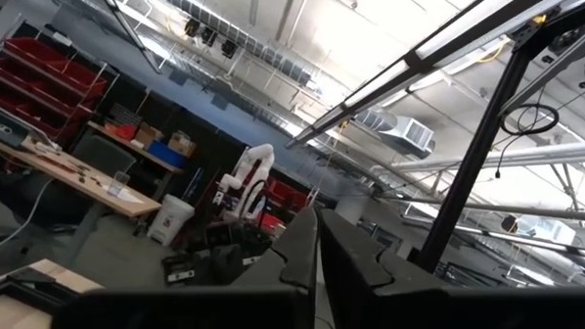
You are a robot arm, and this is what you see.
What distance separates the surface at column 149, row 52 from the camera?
The depth is 185.2 in.
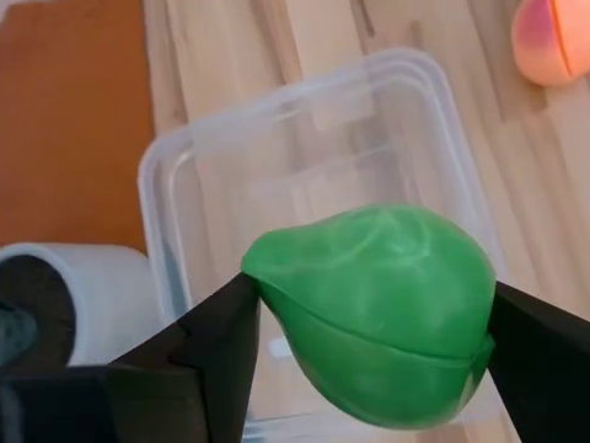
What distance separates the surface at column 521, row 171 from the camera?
The depth is 8.7 in.
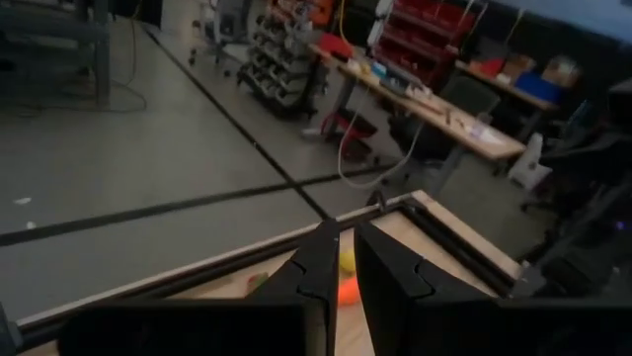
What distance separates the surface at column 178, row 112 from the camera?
The depth is 101.1 in.
